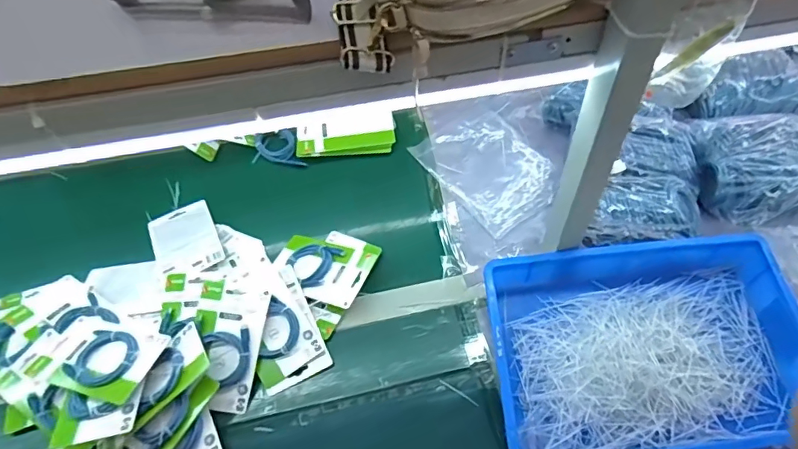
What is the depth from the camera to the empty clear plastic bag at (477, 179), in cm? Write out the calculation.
Opposite edges: (433, 135), (521, 223)
Real size parallel to the image plane ≈ 23.6 cm
Apparent size = √((521 − 433)² + (223 − 135)²) = 124 px
Focal length ≈ 480 px
Distance = focal length × real size / apparent size = 480 × 23.6 / 124 = 91.4 cm
